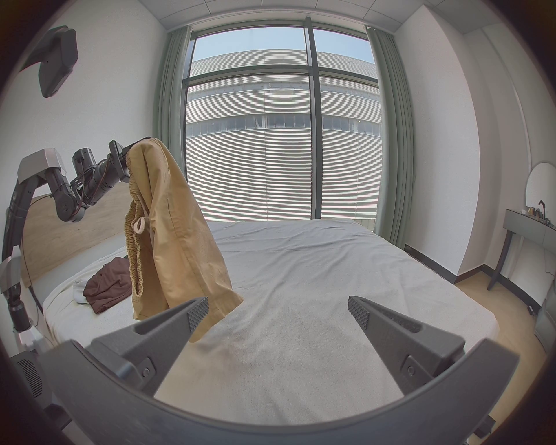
Input: Verify: the spot at pixel (332, 180) has smaller depth from the camera than the spot at pixel (357, 274). Return a boolean.
Output: False
Input: Can you tell how far the spot at pixel (344, 276) is from the camera? Use a full sentence.
Output: The spot at pixel (344, 276) lies at roughly 0.57 m from the camera.
Input: Now find how far the spot at pixel (357, 274) is from the spot at pixel (256, 180). Use a full sentence.
Output: Measured in 3D, the distance from the spot at pixel (256, 180) to the spot at pixel (357, 274) is 1.28 m.
Input: Now find how far the spot at pixel (332, 180) is from the spot at pixel (236, 113). Use a full sentence.
Output: In the real scene, the spot at pixel (236, 113) and the spot at pixel (332, 180) are separated by 1.22 m, point to point.
Input: Give me the range from the camera to the spot at pixel (236, 113). Use a full sentence.
Output: From the viewpoint of this photo, the spot at pixel (236, 113) is 1.33 m away.
